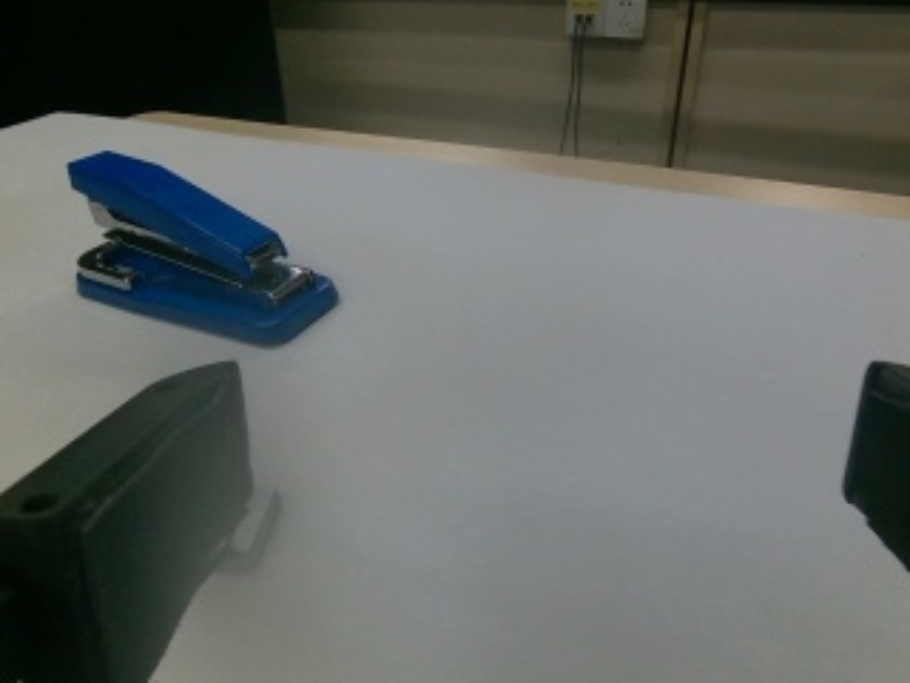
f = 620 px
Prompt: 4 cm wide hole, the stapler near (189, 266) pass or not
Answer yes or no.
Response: no

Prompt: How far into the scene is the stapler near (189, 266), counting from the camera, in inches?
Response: 11.1

